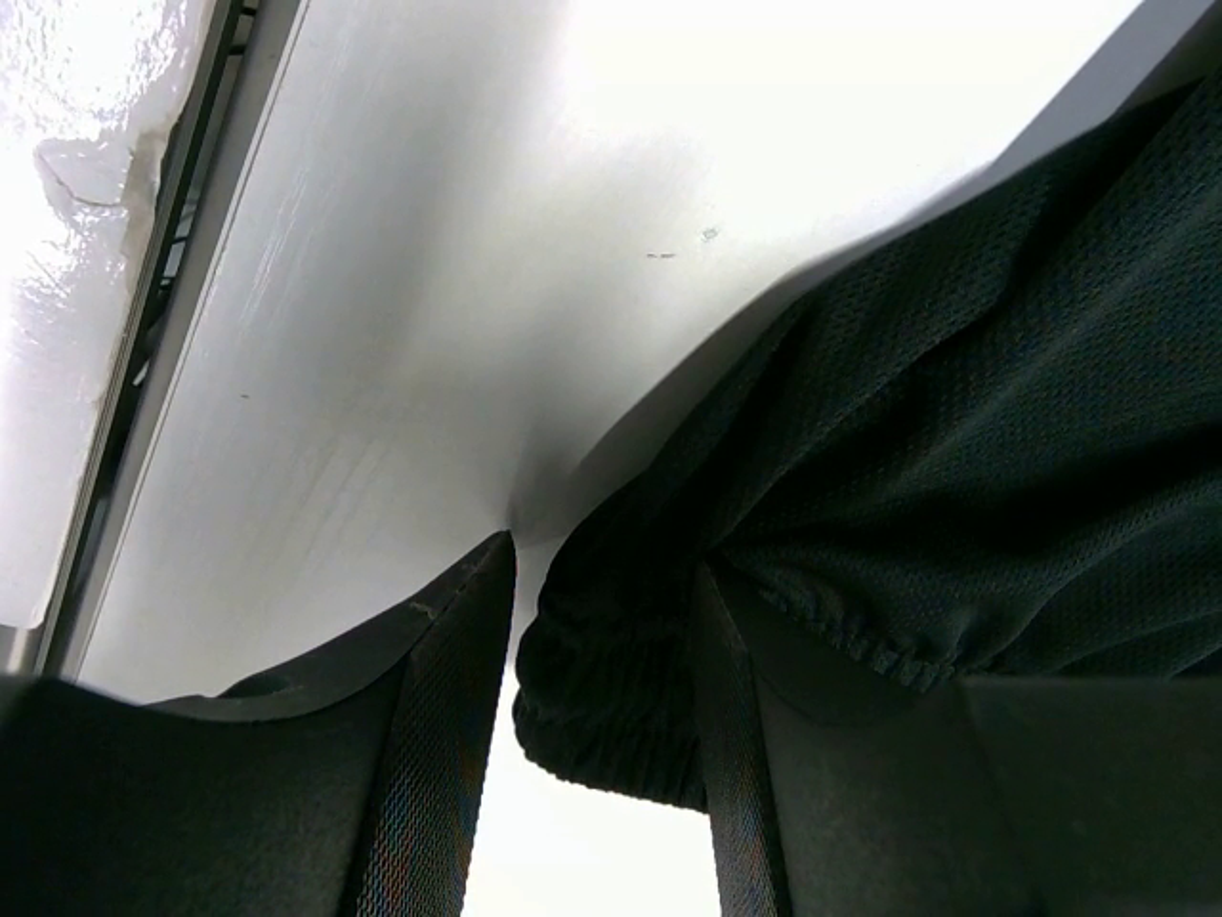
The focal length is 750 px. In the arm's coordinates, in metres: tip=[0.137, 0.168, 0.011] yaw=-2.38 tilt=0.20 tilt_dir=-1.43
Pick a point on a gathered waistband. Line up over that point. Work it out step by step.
Gathered waistband: at (611, 688)
Spot straight below the gripper: (598, 549)
Offset right in the image ≈ 0.001 m
Offset up in the image ≈ -0.025 m
Image right, in the arm's axes = (cos(yaw), sin(yaw)) = (cos(-2.38), sin(-2.38)) = (-0.724, -0.690)
Image up, in the arm's axes = (-sin(yaw), cos(yaw)) = (0.690, -0.724)
Move = offset right × image right + offset up × image up = 0.001 × (-0.724, -0.690) + (-0.025) × (0.690, -0.724) = (-0.018, 0.017) m
Target = tip + move = (0.137, 0.168) + (-0.018, 0.017) = (0.119, 0.185) m
Distance to move = √((-0.018)² + 0.017²) = 0.025 m
Lined up to begin with (within 0.02 m)? 0.025 ≥ 0.02, so no
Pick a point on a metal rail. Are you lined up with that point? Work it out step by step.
Metal rail: at (144, 306)
Spot straight below the gripper: (598, 549)
Offset right in the image ≈ -0.064 m
Offset up in the image ≈ 0.058 m
Image right, in the arm's axes = (cos(yaw), sin(yaw)) = (cos(-2.38), sin(-2.38)) = (-0.724, -0.690)
Image up, in the arm's axes = (-sin(yaw), cos(yaw)) = (0.690, -0.724)
Move = offset right × image right + offset up × image up = -0.064 × (-0.724, -0.690) + 0.058 × (0.690, -0.724) = (0.086, 0.002) m
Target = tip + move = (0.137, 0.168) + (0.086, 0.002) = (0.223, 0.170) m
Distance to move = √(0.086² + 0.002²) = 0.086 m
Lined up (within 0.02 m)? 0.086 ≥ 0.02, so no
